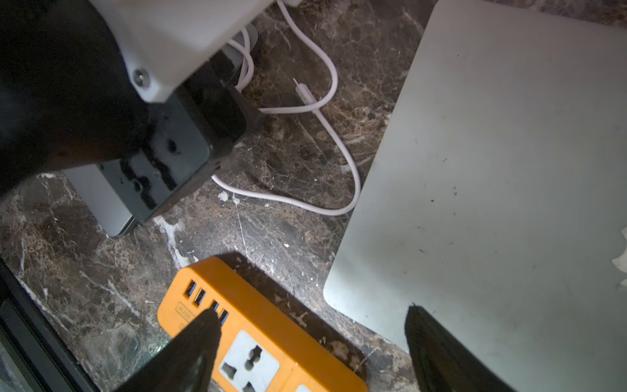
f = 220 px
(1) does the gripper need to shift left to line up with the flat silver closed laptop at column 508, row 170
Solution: nope
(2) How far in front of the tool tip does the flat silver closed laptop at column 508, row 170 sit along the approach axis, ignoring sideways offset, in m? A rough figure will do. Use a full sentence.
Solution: The approach-axis offset between the TCP and the flat silver closed laptop at column 508, row 170 is 0.06m.
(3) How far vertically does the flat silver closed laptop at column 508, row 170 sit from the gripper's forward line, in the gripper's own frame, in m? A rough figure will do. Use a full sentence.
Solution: To bring the jaws onto the flat silver closed laptop at column 508, row 170 vertically in the wrist view, the gripper should travel 0.04m up.
